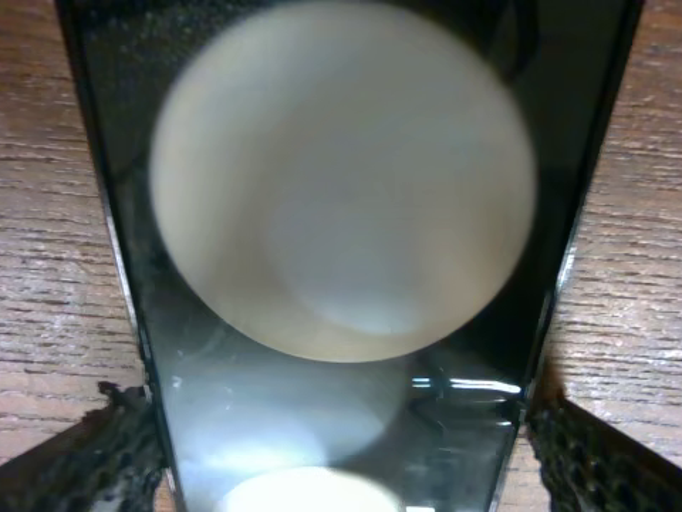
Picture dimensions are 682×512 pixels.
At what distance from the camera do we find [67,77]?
0.229 ft

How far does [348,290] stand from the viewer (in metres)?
0.076

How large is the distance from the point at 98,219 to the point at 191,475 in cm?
5.7

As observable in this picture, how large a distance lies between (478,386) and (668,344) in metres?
0.037

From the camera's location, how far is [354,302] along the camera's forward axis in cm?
7.7

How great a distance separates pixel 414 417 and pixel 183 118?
0.067m

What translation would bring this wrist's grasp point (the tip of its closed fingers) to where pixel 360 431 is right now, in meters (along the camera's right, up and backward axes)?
(0.001, -0.001, 0.004)

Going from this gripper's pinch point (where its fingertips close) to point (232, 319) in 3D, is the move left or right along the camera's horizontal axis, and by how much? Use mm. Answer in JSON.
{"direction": "left", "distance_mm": 22}

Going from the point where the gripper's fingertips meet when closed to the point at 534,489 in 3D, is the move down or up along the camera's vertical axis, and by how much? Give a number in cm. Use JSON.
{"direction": "down", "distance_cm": 2.0}

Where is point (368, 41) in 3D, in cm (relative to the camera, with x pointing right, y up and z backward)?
(0.4, 2.8, -6.1)

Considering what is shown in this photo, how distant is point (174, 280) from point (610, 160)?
0.073 metres

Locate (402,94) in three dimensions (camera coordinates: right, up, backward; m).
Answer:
(0.009, 0.022, -0.063)

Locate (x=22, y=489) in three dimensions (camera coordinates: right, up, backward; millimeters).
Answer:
(-41, -30, -60)

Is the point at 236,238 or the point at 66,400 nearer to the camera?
the point at 236,238

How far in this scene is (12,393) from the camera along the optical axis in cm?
10.0

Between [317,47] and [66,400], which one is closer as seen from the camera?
[317,47]

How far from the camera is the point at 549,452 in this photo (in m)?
0.091

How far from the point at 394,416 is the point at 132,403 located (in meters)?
0.049

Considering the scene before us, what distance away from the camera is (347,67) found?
2.43 inches

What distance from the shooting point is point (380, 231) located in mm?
71

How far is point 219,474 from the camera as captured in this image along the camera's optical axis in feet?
0.323

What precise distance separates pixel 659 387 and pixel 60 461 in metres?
0.106

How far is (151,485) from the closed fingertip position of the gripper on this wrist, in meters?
0.044

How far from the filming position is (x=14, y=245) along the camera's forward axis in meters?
0.083
